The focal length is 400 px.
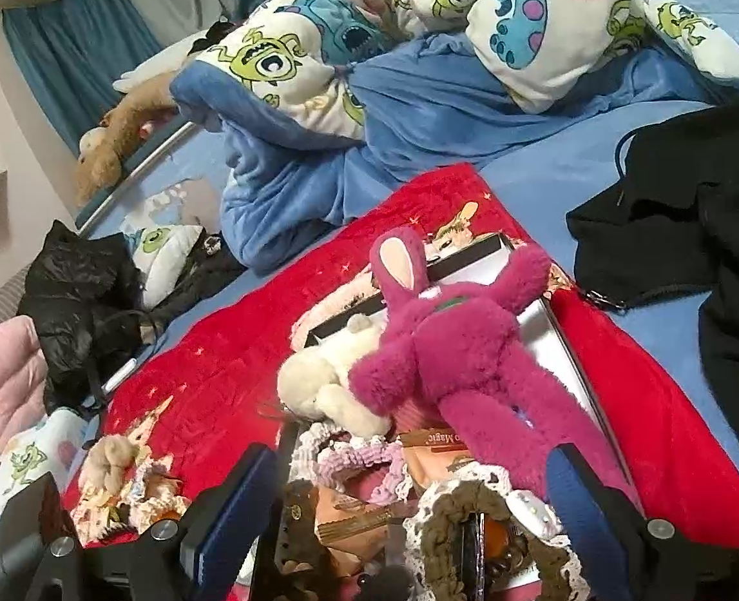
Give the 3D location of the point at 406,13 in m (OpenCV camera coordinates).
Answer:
(0.072, -0.750, 0.831)

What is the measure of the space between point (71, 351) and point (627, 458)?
1.23 meters

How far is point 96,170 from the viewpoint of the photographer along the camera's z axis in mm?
1105

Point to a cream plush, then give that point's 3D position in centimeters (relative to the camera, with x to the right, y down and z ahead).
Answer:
[316, 384], at (-3.8, 5.9, 27.8)

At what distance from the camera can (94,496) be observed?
1.590ft

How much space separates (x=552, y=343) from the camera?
0.22 m

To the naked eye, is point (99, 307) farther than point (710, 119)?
Yes

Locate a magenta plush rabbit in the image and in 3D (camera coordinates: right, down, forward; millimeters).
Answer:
(464, 348), at (52, 26, 211)

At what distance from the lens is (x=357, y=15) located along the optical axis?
79.9 centimetres

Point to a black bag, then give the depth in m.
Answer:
(84, 303), 0.998 m

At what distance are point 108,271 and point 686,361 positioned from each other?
4.748 feet

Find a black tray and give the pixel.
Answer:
[575,354]

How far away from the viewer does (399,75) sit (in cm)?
73.2

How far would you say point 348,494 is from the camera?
22.3 centimetres

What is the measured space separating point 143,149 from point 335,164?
84.3cm

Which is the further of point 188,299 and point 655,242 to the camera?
point 188,299

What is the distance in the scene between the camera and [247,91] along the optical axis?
2.236ft

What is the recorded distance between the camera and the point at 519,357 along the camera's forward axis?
20.4 centimetres

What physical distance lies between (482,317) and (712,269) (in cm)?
17.9

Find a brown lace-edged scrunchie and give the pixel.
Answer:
[477, 574]

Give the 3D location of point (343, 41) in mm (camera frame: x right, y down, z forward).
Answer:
(-76, -601, 778)

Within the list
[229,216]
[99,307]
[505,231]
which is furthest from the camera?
[99,307]
